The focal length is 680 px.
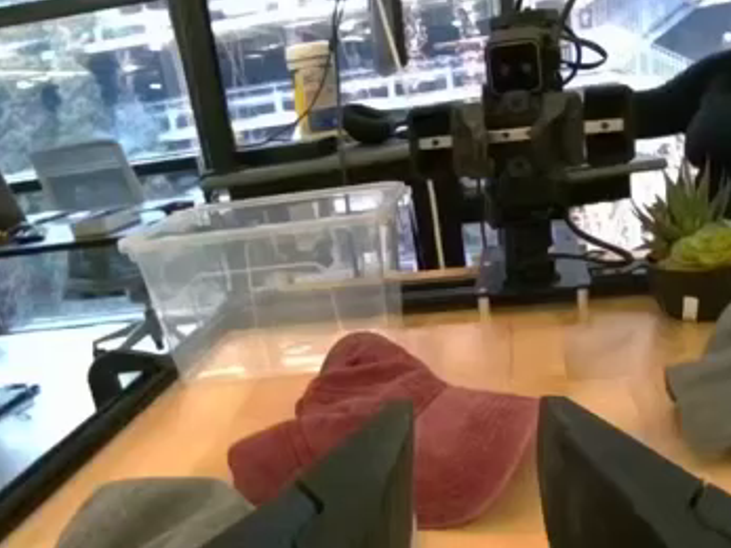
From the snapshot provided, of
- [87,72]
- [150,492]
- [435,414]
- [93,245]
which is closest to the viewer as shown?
[150,492]

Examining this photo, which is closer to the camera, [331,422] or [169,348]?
[331,422]

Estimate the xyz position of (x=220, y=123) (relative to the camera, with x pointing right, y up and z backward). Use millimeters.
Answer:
(-250, 260, -1225)

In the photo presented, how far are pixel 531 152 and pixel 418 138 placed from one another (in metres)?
0.100

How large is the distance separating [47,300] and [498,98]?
3731mm

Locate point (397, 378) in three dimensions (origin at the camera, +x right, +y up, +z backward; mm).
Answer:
(23, -73, -473)

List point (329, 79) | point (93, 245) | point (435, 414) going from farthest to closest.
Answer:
point (93, 245)
point (329, 79)
point (435, 414)

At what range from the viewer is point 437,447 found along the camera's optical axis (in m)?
0.413

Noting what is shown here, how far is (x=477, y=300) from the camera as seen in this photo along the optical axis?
2.473ft

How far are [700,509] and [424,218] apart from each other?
114.0cm

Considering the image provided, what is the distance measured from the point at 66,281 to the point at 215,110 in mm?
2798

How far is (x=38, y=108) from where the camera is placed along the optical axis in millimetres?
3698

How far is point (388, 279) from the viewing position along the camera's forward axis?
0.641 m

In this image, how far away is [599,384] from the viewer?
0.533 m

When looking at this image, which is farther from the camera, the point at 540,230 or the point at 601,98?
the point at 540,230

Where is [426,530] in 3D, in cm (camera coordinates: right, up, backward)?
(3.6, -15.1, -39.3)

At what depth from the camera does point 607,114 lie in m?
0.553

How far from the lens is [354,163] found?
1151 millimetres

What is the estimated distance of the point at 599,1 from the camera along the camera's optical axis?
122.73 inches

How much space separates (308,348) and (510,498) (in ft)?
0.951

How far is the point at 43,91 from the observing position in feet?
12.061

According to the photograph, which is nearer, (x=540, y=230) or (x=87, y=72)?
(x=540, y=230)

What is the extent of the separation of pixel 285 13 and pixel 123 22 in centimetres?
119.9
